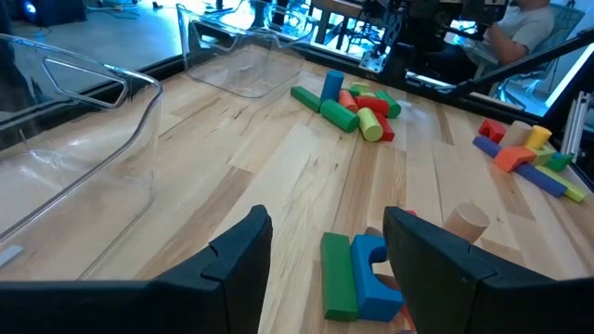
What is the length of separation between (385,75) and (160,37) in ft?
10.23

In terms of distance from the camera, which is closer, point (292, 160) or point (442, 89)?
point (292, 160)

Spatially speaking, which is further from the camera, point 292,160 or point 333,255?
point 292,160

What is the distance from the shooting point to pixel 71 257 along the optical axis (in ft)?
0.73

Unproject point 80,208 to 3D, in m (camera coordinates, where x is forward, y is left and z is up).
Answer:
(0.258, 0.190, -0.033)

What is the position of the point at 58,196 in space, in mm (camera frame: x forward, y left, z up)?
(259, 210, -23)

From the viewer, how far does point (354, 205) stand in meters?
0.34

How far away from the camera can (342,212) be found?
12.85 inches

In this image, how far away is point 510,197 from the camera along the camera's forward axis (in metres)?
0.43

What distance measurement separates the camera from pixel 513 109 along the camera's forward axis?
2.283ft

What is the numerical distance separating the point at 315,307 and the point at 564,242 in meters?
0.34

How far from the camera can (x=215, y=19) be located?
444 millimetres

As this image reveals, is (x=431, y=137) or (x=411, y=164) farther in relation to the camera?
(x=431, y=137)

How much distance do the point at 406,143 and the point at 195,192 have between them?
34.5cm

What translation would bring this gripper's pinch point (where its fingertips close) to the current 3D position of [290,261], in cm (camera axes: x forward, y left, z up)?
(15.3, 1.8, -6.0)

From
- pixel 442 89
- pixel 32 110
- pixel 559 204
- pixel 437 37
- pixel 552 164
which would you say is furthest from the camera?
pixel 442 89

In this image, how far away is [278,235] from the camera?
0.926 ft

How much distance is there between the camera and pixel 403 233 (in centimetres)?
8.9

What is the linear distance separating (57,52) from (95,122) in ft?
0.39

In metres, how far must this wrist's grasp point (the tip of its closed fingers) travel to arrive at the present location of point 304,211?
0.21

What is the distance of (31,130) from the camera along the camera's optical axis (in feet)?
1.04

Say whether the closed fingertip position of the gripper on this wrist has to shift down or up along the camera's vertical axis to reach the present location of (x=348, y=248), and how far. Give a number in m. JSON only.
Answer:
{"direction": "down", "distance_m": 0.050}

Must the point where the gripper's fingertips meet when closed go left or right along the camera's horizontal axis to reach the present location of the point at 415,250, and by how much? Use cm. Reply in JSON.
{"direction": "right", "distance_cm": 2.2}

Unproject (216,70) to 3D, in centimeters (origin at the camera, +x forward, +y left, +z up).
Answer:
(49.7, 13.8, 16.4)

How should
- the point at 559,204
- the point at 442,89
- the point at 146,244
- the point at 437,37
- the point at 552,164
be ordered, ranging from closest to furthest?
the point at 146,244
the point at 559,204
the point at 552,164
the point at 437,37
the point at 442,89

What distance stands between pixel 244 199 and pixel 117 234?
0.12 meters

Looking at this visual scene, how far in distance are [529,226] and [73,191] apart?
51.2 cm
